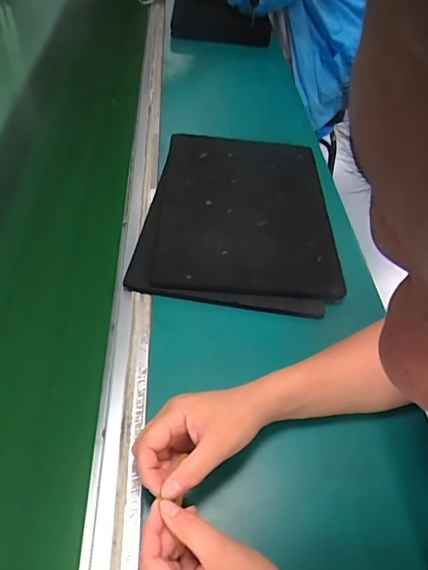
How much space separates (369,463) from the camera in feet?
1.403

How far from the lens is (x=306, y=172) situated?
0.718 m

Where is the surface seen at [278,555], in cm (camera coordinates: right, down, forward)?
(5.6, 23.3, 36.8)

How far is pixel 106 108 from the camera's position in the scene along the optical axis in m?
0.904

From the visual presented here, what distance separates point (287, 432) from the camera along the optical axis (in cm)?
43.3

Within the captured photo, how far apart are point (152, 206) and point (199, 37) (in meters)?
0.756

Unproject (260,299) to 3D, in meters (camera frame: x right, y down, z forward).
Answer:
(0.058, 0.018, 0.531)

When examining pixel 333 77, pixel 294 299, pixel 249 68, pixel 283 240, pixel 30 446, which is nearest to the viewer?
pixel 30 446

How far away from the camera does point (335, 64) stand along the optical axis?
1261mm

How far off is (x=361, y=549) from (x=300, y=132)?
47.77 inches

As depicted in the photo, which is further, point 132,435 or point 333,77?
point 333,77

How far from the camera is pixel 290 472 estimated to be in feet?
1.365

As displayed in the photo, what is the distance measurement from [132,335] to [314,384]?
0.700 ft

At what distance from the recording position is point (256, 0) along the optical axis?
1027 millimetres

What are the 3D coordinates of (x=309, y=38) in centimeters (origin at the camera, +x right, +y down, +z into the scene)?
(28.1, -72.7, 126.0)

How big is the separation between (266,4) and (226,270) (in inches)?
33.98

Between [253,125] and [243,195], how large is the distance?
67.4 centimetres

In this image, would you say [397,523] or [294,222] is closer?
[397,523]

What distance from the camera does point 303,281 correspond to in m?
0.553

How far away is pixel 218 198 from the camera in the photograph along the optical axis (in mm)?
646

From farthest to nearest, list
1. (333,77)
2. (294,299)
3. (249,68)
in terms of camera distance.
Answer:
(333,77) > (249,68) > (294,299)

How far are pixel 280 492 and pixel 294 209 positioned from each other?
0.398 meters

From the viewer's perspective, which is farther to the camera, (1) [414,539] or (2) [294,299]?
(2) [294,299]
